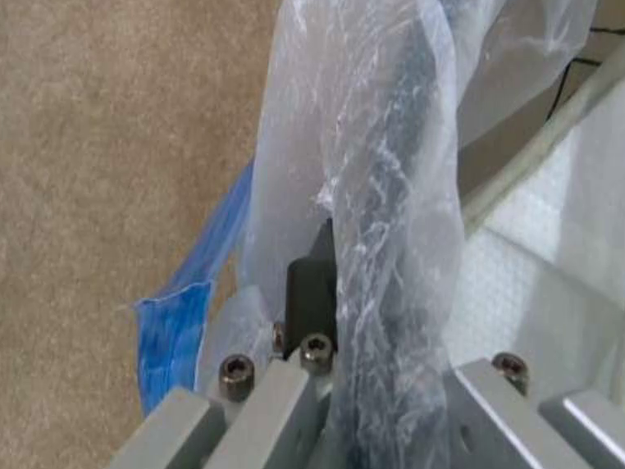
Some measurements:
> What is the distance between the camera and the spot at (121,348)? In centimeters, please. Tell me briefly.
The estimated depth of the spot at (121,348) from the camera is 37.4cm.
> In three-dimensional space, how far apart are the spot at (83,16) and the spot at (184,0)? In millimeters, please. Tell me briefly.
Straight-line distance, the spot at (83,16) to the spot at (184,0): 110mm.
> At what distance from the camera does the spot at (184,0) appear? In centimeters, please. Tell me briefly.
In camera coordinates, the spot at (184,0) has a depth of 45.8cm.
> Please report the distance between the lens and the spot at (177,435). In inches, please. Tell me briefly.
The camera is separated from the spot at (177,435) by 2.9in.
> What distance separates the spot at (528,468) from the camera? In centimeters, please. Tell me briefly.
In camera coordinates, the spot at (528,468) has a depth of 6.8cm.
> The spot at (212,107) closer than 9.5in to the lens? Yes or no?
No
